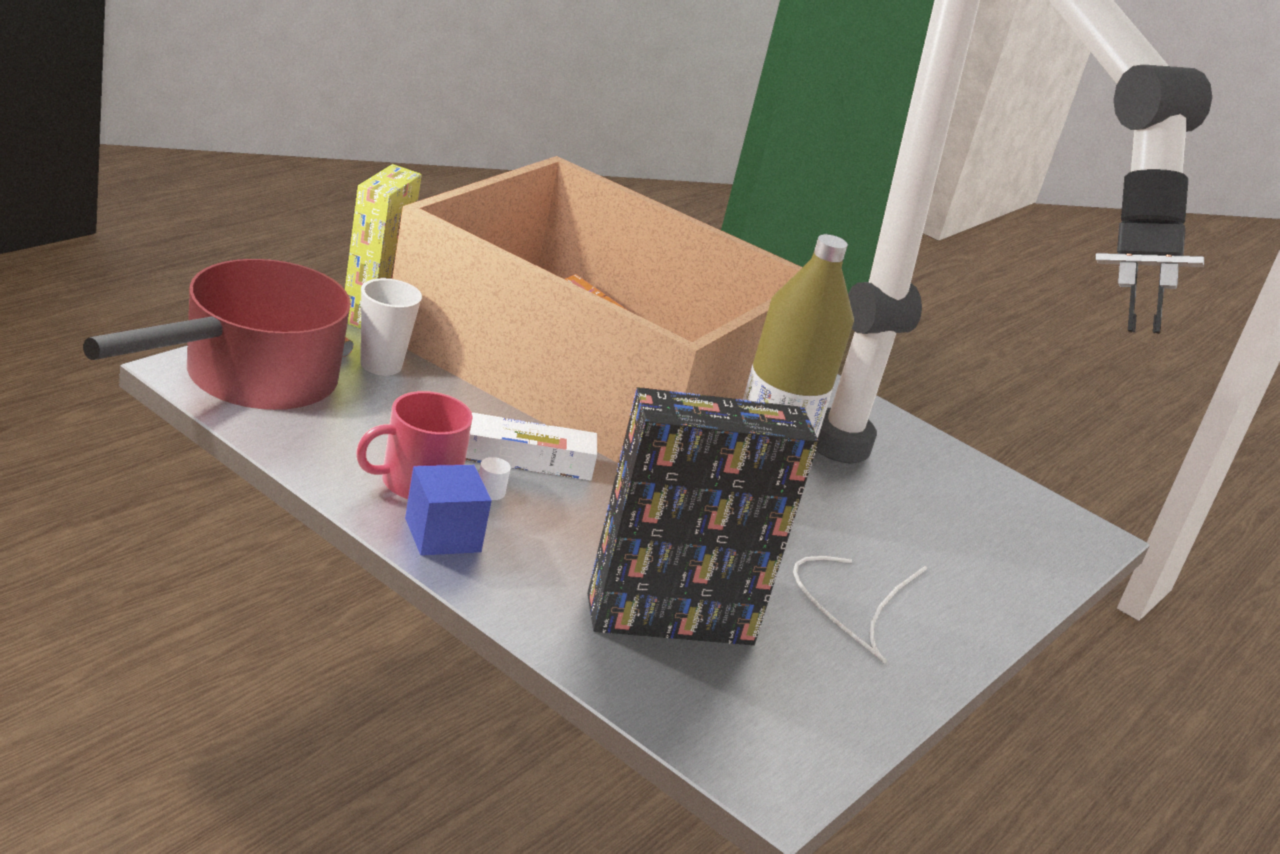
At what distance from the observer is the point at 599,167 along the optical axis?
14.113ft

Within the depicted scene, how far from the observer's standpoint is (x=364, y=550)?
1.510 m

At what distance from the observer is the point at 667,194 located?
14.111ft

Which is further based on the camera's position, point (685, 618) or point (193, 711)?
point (193, 711)

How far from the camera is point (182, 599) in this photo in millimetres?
2432

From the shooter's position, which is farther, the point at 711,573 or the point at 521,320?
the point at 521,320

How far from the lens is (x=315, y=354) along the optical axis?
1.665 meters

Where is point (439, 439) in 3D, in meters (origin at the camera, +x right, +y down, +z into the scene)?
(-0.198, 0.012, 1.551)

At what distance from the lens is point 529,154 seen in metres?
4.209

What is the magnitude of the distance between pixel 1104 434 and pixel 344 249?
179.3 cm

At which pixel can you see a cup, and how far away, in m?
(387,324), 1.744 m

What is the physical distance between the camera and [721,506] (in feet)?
4.612

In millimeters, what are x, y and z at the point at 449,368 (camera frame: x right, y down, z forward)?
(-221, -68, 1821)

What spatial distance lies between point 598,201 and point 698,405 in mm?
658

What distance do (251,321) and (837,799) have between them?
87.9 centimetres

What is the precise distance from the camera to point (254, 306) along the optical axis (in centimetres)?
178.3

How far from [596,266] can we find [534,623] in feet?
2.247

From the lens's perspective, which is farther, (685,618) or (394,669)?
(394,669)

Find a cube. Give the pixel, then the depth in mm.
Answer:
(447,509), 1490 mm
